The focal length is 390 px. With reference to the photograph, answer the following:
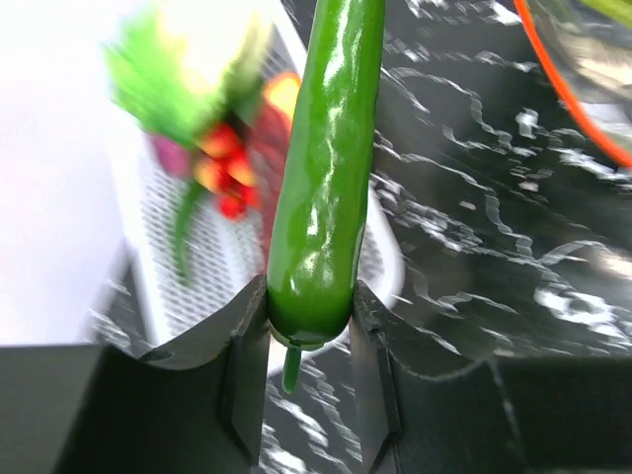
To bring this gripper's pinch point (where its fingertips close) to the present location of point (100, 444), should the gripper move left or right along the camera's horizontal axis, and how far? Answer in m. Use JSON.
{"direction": "left", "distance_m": 0.020}

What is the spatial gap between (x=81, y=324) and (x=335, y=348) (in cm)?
48.6

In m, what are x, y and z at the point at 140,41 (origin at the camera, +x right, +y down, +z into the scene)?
(-0.158, -0.178, 0.340)

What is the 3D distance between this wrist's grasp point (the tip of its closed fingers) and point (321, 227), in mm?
35

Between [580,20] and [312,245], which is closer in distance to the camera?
[312,245]

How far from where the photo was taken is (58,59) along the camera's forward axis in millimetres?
424

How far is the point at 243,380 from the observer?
0.297 feet

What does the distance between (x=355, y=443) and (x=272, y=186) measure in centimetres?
26.2

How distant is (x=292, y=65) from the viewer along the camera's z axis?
0.335 m

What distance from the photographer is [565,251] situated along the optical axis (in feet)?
0.955

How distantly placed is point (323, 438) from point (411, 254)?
0.208 metres

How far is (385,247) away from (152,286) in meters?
0.258

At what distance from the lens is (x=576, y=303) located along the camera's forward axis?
28.4 cm

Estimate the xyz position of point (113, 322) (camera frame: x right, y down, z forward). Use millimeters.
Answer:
(-334, 134, 625)

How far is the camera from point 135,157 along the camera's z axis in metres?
0.463

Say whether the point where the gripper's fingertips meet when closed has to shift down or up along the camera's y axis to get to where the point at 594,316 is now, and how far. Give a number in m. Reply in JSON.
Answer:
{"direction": "down", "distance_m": 0.036}

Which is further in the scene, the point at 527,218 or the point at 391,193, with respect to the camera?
the point at 391,193

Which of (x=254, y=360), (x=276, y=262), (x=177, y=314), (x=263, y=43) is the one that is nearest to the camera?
(x=254, y=360)

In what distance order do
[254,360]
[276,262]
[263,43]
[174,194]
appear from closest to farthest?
1. [254,360]
2. [276,262]
3. [263,43]
4. [174,194]

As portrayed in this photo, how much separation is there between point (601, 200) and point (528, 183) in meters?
0.051

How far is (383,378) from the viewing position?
7.9cm

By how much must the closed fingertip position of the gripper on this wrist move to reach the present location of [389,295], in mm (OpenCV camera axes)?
(50, 18, 108)

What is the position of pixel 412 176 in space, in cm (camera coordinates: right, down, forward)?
(9.0, -6.1, 36.6)

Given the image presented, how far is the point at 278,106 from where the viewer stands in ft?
1.145

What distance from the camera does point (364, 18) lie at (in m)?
0.123

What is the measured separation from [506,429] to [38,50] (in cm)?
53.7

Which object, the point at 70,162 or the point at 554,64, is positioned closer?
the point at 554,64
